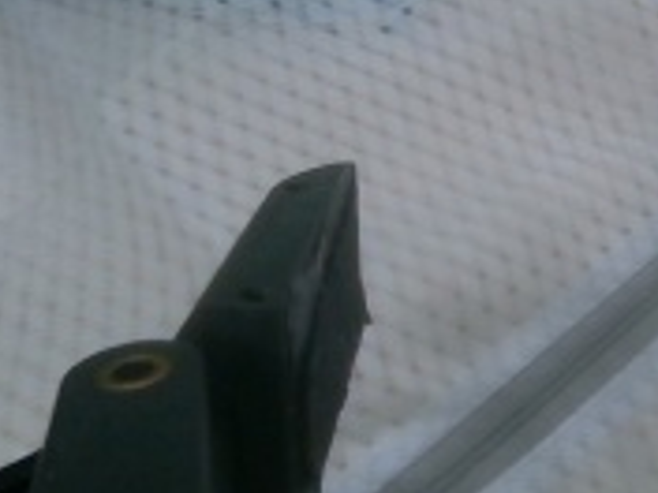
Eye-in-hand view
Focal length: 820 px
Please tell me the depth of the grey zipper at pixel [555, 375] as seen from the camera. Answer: about 17 cm
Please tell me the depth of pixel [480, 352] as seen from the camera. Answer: about 18 cm
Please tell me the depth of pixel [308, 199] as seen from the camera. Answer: about 9 cm
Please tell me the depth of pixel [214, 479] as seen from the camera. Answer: about 6 cm
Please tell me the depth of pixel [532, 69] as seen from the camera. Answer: about 20 cm
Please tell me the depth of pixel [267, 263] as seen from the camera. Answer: about 8 cm
